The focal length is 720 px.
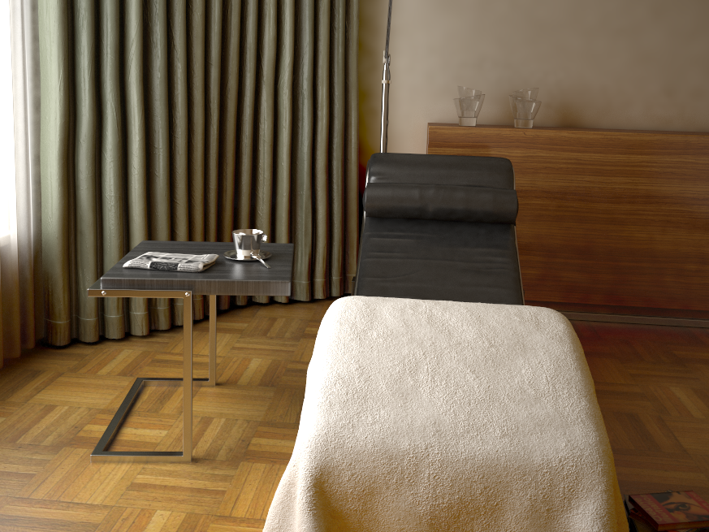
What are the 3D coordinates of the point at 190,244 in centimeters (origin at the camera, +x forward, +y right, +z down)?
(239, -55, -7)

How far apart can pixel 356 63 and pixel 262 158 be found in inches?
26.8

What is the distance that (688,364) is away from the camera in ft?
9.71

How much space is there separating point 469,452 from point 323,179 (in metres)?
2.22

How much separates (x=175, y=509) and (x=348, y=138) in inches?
84.6

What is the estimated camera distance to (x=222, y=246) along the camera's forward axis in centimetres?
238

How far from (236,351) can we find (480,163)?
4.01ft

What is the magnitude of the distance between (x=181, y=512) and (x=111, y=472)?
29 centimetres

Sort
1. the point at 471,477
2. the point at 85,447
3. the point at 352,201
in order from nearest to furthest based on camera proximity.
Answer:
the point at 471,477, the point at 85,447, the point at 352,201

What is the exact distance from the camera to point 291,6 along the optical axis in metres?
3.19

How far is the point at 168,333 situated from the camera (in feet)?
10.1

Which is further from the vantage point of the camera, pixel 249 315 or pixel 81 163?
pixel 249 315

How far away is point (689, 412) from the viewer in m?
2.52

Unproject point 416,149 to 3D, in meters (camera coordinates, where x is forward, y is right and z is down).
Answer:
(3.78, 0.33, -0.62)

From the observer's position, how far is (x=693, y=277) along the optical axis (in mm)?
3370

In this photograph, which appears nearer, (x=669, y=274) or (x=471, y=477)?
(x=471, y=477)

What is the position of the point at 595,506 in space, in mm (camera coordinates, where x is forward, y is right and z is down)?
(1382, 443, 438)

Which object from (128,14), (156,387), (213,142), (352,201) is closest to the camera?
(156,387)

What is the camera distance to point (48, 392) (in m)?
2.47

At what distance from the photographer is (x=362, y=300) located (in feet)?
6.08

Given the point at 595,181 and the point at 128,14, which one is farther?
the point at 595,181

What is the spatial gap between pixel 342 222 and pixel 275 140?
0.54m

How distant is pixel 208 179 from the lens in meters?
3.14
